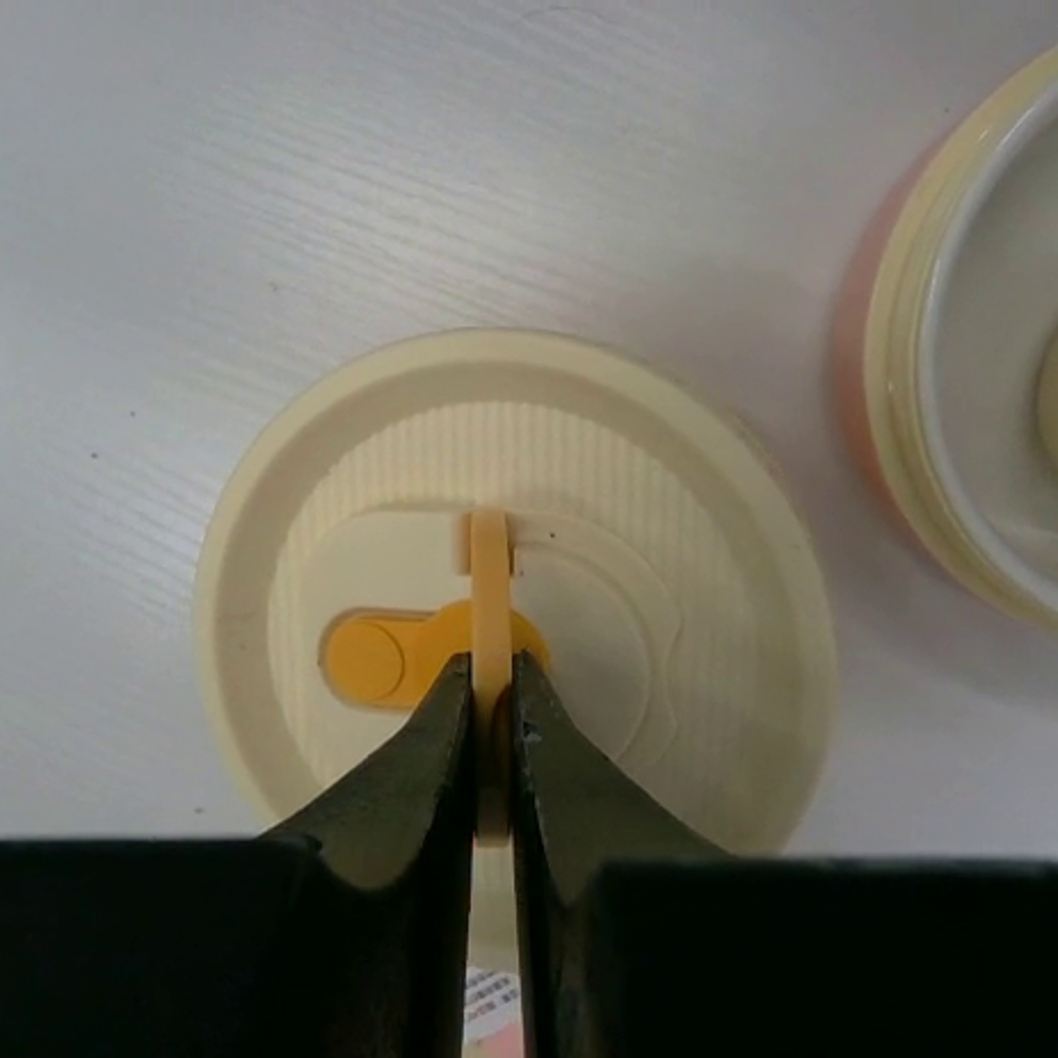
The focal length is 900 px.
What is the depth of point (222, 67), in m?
0.206
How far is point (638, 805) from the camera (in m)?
0.089
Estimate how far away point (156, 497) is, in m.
0.230
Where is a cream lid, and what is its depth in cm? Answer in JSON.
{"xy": [698, 595], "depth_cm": 15.1}
